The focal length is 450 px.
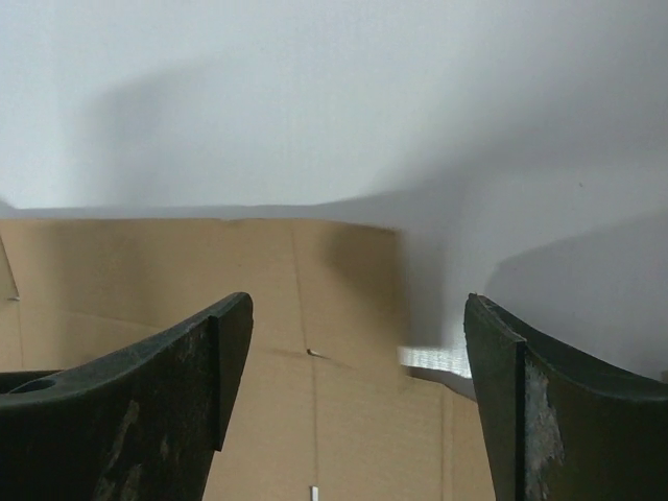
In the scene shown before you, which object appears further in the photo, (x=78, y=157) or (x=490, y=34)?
(x=78, y=157)

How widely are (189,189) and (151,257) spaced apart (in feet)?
0.144

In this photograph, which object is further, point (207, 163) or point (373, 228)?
point (207, 163)

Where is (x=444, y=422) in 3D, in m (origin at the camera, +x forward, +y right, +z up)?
(0.163, 0.041, -0.063)

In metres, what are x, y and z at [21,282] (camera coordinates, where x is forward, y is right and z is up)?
(0.320, -0.208, -0.021)

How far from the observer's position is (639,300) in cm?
12.5

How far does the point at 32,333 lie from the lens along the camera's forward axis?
0.319 metres

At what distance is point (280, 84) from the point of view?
0.632ft

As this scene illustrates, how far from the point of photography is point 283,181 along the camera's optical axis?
0.642ft

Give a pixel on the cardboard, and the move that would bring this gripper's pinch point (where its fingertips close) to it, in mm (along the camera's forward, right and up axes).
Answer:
(185,271), offset (83, -81, 7)

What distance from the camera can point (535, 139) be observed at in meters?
0.138

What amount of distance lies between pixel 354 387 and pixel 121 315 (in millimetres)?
150

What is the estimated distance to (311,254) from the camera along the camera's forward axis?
190 millimetres

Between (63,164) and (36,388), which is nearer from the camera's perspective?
(36,388)

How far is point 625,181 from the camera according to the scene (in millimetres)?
125

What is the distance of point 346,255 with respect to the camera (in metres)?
0.181

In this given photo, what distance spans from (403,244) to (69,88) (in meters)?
0.231

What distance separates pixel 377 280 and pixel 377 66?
8.0cm
